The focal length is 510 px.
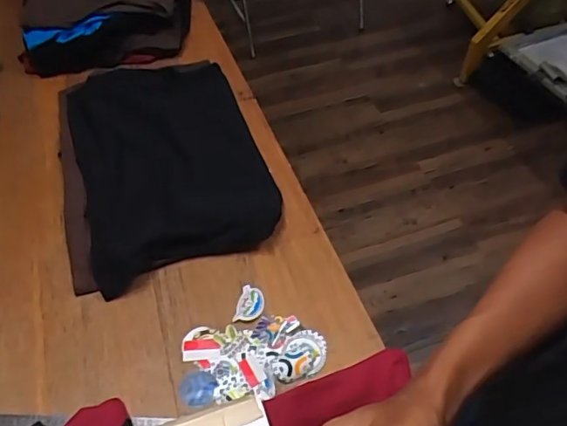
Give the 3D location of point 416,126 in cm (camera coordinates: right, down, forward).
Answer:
(60.1, -39.2, 231.0)

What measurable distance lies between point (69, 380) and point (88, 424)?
0.309 ft

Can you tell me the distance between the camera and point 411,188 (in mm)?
2039

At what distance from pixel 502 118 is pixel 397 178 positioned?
2.148 feet

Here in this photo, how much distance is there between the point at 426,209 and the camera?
1968mm

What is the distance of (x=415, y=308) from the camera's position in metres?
1.699

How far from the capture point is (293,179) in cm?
99.6

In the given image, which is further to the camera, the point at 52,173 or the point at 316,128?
the point at 316,128

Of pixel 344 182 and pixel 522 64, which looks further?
pixel 522 64

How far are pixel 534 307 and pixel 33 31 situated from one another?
1.136 metres

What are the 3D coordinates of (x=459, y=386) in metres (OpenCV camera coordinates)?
(0.130, 0.128, 0.377)

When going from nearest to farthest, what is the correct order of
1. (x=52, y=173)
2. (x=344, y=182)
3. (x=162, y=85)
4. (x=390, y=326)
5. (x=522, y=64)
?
1. (x=52, y=173)
2. (x=162, y=85)
3. (x=390, y=326)
4. (x=344, y=182)
5. (x=522, y=64)

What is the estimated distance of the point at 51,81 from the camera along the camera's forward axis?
115.4 cm

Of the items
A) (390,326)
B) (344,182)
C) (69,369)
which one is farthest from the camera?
(344,182)

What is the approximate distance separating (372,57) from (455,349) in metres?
2.408

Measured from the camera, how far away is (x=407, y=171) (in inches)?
83.06

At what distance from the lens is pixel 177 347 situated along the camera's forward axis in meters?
0.766

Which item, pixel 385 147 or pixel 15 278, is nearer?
pixel 15 278

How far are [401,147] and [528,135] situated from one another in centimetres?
57.8

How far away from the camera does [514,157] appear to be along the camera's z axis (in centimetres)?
217.8

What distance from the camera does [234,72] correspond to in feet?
3.827

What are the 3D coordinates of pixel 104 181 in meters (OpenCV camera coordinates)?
(-0.332, -0.059, 0.946)

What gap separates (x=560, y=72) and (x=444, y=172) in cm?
65.1
